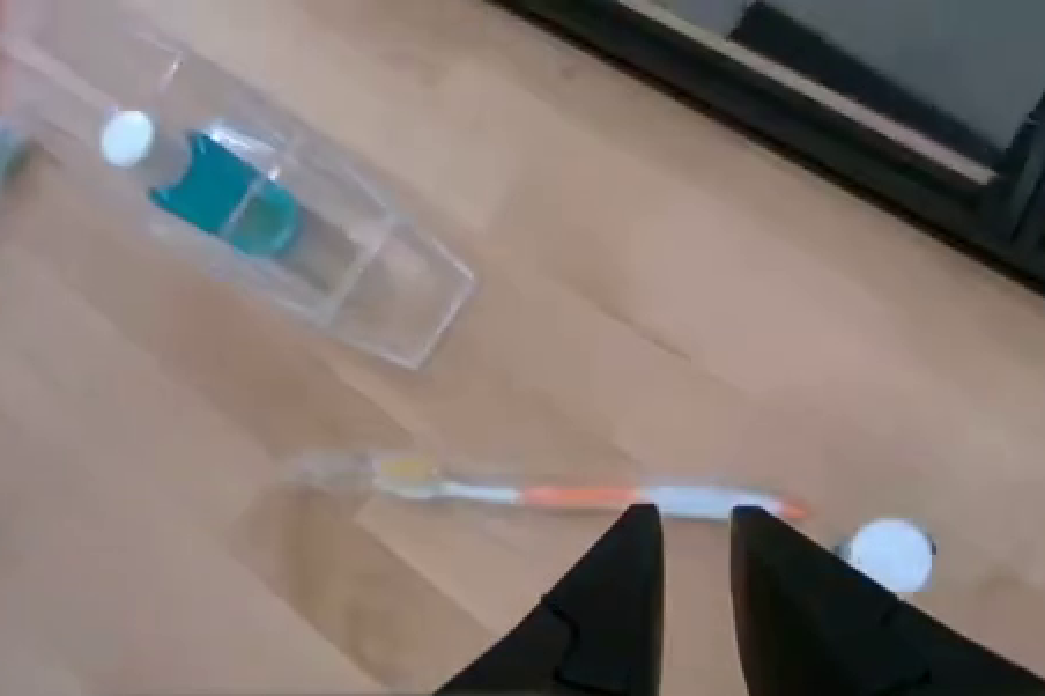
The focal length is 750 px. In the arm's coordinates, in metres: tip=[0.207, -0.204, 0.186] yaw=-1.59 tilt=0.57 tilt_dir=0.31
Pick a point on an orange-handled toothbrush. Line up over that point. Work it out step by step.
Orange-handled toothbrush: at (565, 491)
Going straight down, the gripper lands at: (760, 544)
Error right in the picture ≈ -0.080 m
Error up in the picture ≈ 0.022 m
Picture right, in the arm's axes = (cos(yaw), sin(yaw)) = (cos(-1.59), sin(-1.59)) = (-0.019, -1.000)
Picture up, in the arm's axes = (-sin(yaw), cos(yaw)) = (1.000, -0.019)
Move = error right * picture right + error up * picture up = -0.080 * (-0.019, -1.000) + 0.022 * (1.000, -0.019) = (0.024, 0.080) m
Goal = tip + move = (0.207, -0.204) + (0.024, 0.080) = (0.231, -0.124) m
Distance to move = sqrt(0.024^2 + 0.080^2) = 0.084 m
Already lined up (within 0.02 m)? 0.084 >= 0.02, so no
